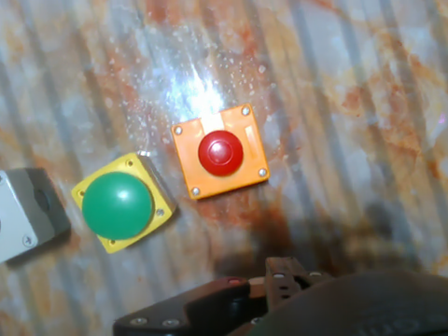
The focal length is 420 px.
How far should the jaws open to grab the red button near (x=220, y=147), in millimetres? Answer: 39 mm
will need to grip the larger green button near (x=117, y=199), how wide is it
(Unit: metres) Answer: 0.061 m
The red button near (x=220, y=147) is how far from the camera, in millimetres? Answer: 368 mm
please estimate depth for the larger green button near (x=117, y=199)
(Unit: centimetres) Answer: 36.4 cm
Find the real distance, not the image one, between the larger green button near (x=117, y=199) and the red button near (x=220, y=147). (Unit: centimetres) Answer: 10.0 cm
